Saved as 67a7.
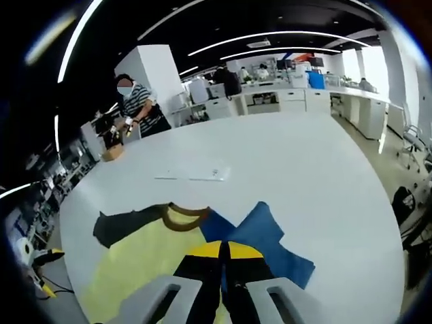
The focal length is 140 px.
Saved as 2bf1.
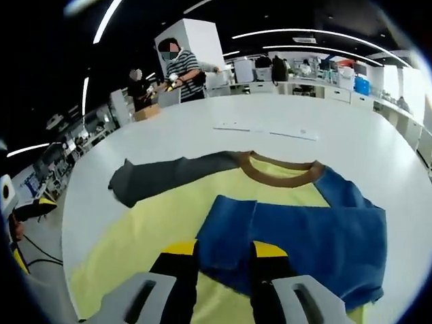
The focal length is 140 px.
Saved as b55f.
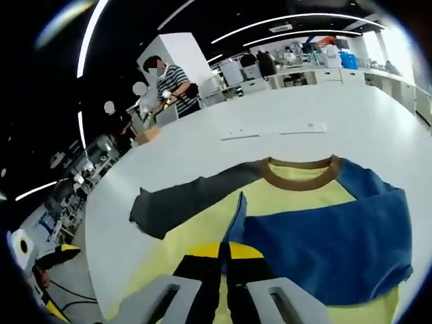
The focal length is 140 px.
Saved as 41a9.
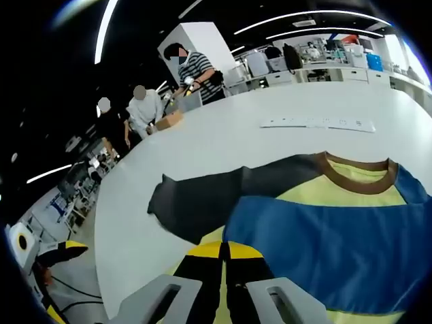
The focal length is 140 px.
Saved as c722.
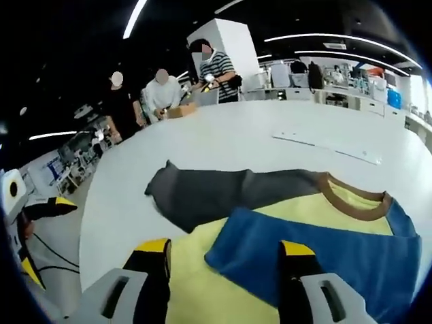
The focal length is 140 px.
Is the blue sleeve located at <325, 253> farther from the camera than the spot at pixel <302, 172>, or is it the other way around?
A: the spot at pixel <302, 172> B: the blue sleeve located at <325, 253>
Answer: A
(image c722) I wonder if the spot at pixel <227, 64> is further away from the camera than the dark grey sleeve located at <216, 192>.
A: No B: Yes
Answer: B
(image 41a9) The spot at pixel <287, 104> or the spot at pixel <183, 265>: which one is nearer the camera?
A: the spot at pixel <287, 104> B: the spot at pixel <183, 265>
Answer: B
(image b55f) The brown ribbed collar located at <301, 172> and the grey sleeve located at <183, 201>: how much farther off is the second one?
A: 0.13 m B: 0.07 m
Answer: B
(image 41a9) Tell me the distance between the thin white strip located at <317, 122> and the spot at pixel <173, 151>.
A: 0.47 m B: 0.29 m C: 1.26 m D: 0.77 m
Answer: A
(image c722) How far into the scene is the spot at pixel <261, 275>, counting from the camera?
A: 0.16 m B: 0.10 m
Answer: B
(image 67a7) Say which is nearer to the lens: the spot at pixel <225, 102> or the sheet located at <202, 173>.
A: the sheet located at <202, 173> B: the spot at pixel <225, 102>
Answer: A
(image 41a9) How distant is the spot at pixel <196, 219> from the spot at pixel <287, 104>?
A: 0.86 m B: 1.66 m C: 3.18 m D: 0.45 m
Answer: D
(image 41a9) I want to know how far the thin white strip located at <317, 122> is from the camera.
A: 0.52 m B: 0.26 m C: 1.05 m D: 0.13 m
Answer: B
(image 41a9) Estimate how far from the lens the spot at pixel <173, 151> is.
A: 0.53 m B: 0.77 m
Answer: A
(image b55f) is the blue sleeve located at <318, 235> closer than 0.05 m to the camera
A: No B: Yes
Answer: A
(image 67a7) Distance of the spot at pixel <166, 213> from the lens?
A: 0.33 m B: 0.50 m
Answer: A
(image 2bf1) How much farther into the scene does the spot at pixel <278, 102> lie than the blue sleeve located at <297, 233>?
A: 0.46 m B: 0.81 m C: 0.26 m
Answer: A
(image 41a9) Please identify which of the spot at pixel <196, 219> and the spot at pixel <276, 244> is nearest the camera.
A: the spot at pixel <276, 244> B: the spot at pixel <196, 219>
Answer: A
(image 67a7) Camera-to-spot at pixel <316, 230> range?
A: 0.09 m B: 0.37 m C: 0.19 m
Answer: C
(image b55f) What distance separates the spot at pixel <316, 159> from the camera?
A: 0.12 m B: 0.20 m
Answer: B
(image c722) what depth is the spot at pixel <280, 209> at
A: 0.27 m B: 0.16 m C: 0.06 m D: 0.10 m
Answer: B
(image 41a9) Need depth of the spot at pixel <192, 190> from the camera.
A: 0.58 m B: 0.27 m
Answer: B
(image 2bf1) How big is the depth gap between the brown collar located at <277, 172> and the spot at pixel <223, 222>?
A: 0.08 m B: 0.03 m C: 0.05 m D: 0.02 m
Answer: C
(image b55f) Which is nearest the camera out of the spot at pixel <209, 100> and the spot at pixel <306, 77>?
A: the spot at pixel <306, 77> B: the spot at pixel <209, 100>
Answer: B
